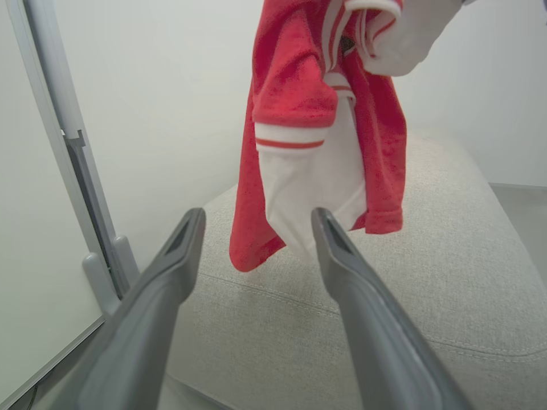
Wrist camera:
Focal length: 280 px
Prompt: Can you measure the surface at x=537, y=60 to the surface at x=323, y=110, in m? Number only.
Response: 1.312

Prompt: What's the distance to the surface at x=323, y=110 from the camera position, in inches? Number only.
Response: 5.6

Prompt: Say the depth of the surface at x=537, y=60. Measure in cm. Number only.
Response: 95.6

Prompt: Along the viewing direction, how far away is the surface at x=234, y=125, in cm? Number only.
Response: 110.1

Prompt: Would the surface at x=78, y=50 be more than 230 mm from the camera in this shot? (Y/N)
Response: Y

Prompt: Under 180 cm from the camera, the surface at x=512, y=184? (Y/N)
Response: Y

